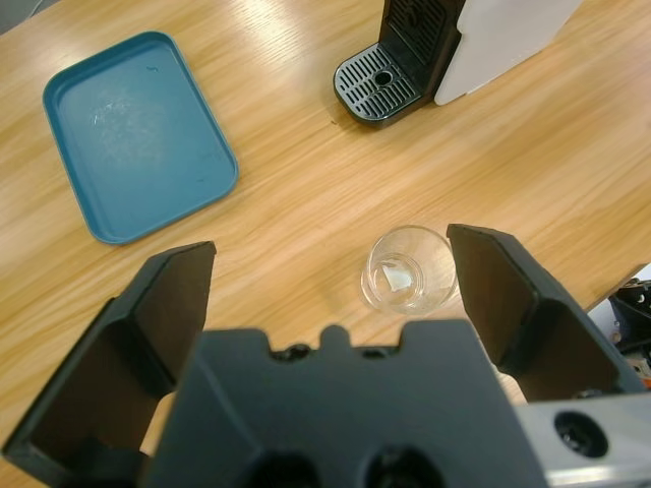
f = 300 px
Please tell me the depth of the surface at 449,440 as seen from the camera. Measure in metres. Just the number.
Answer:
0.041
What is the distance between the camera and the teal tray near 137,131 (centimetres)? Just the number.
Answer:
34.7
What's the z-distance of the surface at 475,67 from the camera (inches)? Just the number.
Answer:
12.3
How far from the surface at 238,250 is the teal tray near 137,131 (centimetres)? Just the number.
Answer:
18.6
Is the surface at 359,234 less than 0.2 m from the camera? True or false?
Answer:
false
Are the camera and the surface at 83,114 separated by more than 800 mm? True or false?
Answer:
false
